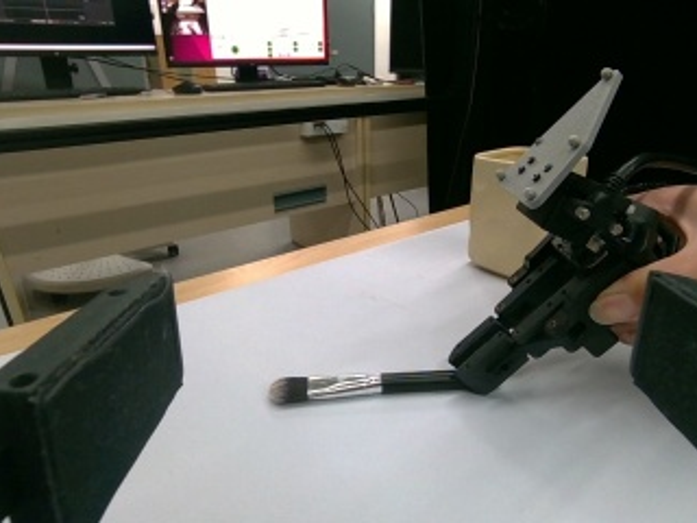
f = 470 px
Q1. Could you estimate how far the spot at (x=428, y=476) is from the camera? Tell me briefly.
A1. 23.3cm, roughly.

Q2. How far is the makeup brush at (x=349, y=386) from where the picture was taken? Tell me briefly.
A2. 28.9cm.

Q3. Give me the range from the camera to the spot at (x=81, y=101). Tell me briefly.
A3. The camera is 123.1cm from the spot at (x=81, y=101).

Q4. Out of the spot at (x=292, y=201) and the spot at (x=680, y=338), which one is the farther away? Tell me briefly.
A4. The spot at (x=292, y=201) is the farther one.

